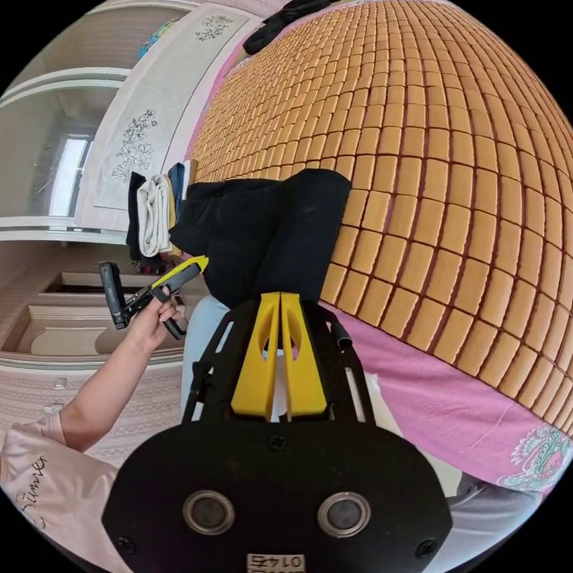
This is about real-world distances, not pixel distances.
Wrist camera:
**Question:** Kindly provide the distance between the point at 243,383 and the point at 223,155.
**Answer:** 0.488 m

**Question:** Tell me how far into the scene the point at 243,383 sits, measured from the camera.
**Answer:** 0.064 m

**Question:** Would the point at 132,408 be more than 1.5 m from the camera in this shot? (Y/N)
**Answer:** N

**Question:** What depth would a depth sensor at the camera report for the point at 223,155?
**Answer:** 0.377 m

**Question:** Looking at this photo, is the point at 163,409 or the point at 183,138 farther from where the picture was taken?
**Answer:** the point at 163,409

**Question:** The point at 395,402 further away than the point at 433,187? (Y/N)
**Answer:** Y

